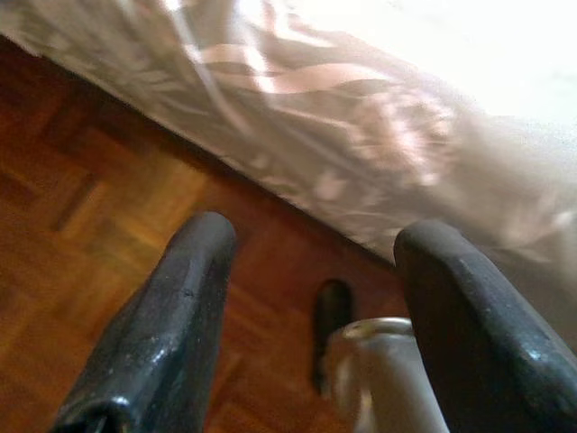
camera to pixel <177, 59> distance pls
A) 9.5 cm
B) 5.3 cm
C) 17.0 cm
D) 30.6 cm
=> D) 30.6 cm
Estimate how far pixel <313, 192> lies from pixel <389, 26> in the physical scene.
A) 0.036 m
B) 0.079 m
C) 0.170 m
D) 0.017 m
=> C) 0.170 m
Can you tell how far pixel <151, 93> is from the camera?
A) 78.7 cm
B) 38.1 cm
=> B) 38.1 cm
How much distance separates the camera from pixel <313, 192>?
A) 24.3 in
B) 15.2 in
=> B) 15.2 in
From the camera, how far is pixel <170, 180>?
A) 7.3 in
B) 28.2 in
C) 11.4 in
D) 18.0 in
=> B) 28.2 in
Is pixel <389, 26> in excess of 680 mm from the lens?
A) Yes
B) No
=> B) No
